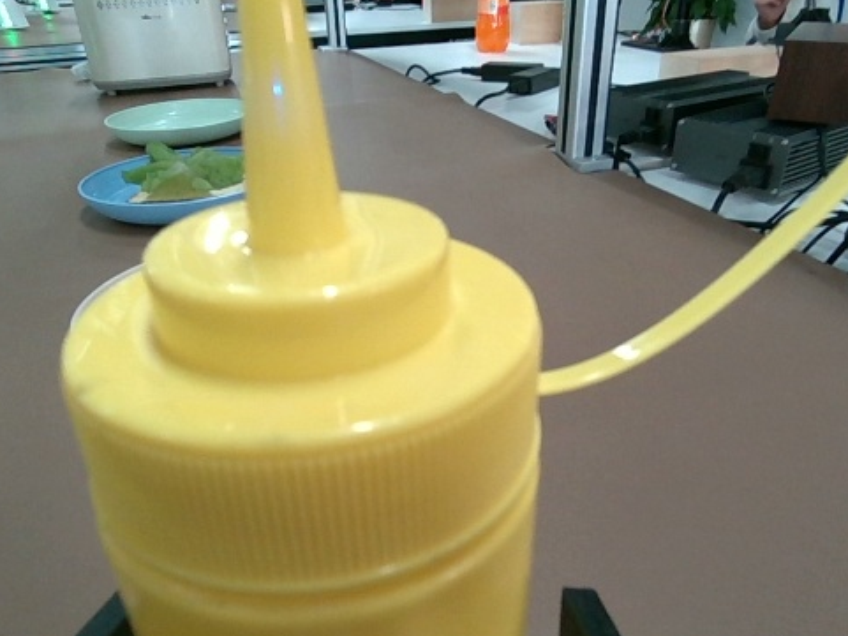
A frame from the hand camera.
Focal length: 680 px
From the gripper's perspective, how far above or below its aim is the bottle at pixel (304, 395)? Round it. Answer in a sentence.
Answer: According to the wrist camera, the bottle at pixel (304, 395) sits relative to the claw's center line at 0.07m up.
